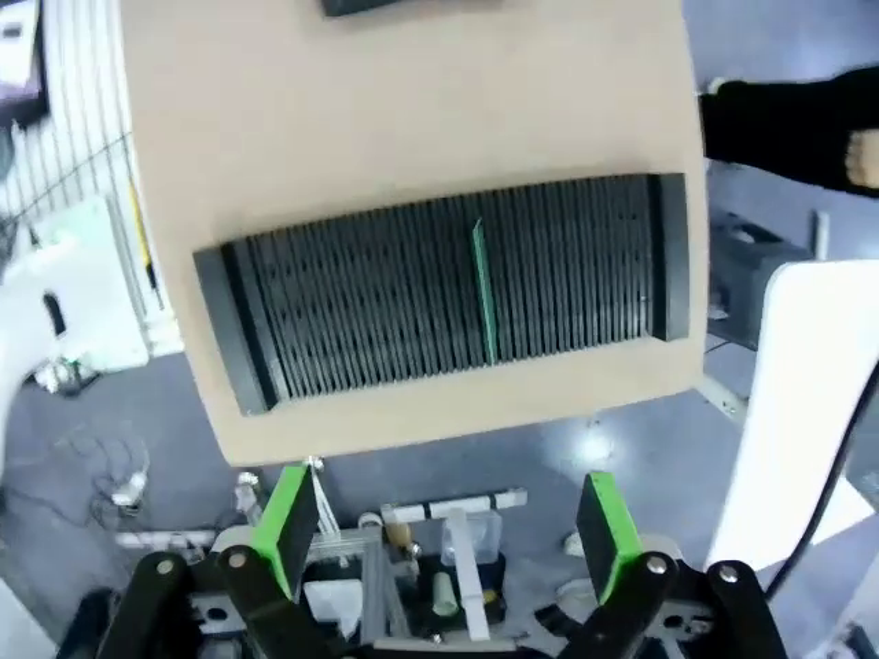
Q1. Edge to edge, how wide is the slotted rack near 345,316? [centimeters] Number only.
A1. 17.6

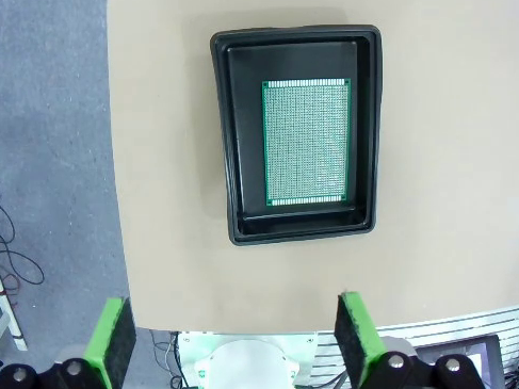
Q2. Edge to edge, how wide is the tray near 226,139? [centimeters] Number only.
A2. 13.4

